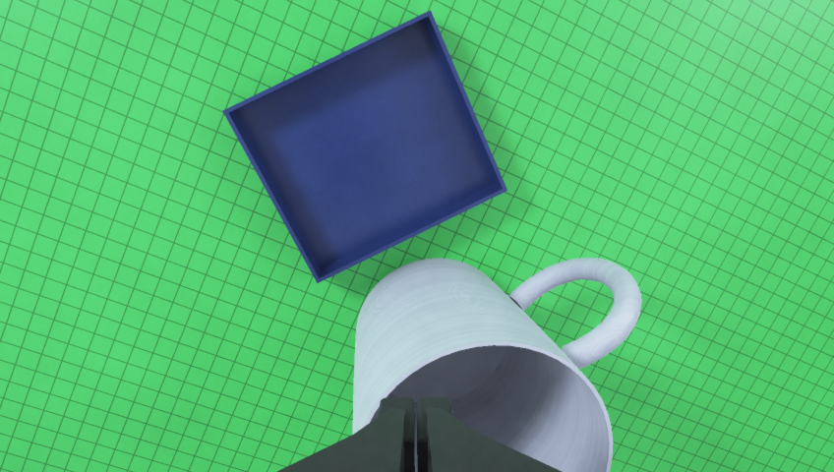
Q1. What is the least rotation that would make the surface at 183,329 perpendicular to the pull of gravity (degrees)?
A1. 0

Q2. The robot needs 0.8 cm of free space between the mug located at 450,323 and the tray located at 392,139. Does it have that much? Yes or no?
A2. Yes.

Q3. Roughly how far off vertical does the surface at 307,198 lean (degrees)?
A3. 90

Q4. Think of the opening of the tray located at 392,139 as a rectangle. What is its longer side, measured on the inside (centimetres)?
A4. 9.4

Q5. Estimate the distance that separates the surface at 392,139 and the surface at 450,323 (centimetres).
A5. 10.6

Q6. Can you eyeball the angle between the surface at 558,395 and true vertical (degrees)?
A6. 2

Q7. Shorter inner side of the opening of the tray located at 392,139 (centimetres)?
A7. 8.2

